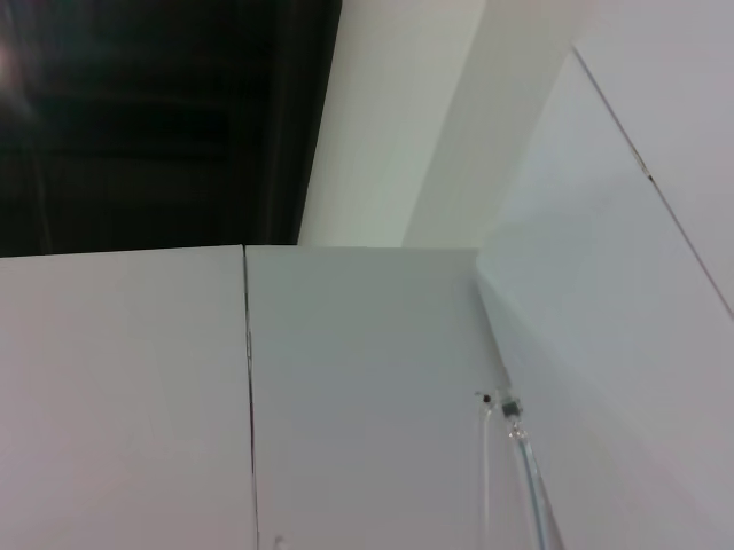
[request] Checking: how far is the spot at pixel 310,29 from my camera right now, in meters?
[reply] 2.194 meters
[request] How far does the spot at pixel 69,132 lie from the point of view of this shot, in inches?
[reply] 108.9 inches
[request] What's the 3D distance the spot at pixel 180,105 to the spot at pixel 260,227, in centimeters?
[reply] 55.5 centimeters
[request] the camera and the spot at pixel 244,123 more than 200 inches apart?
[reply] Nope
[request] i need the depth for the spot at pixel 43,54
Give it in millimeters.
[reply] 2535 millimeters
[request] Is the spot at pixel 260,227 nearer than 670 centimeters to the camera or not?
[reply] Yep
